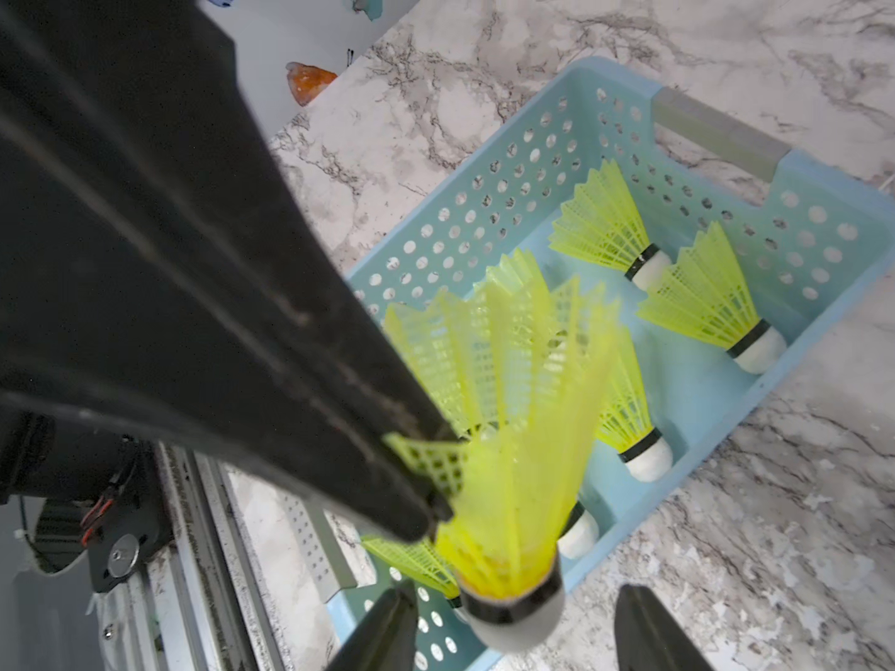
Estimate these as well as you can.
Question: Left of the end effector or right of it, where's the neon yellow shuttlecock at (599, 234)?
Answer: Right

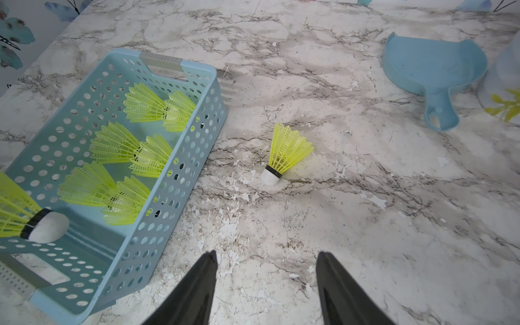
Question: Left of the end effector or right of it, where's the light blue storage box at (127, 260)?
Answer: Left

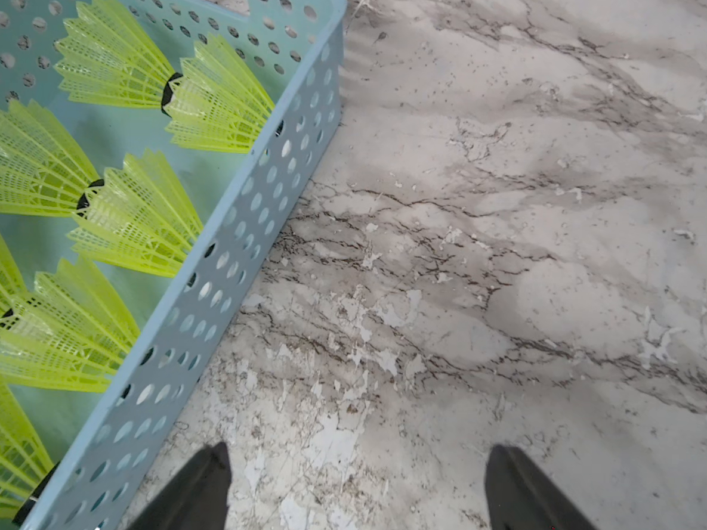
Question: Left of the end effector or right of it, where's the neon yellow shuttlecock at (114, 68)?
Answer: Left

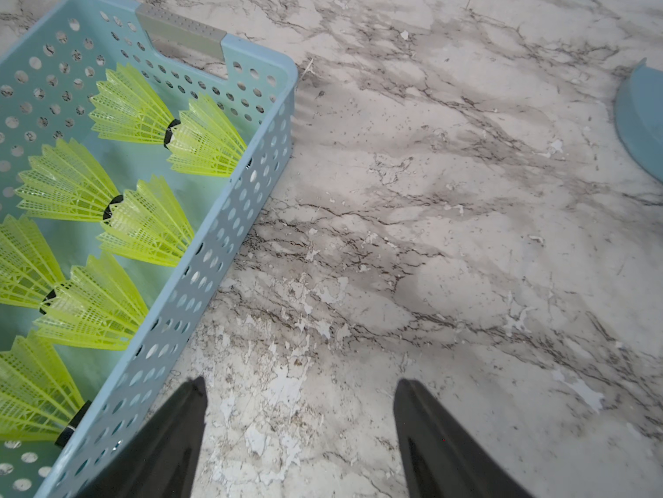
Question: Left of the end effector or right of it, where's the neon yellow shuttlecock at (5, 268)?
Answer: Left

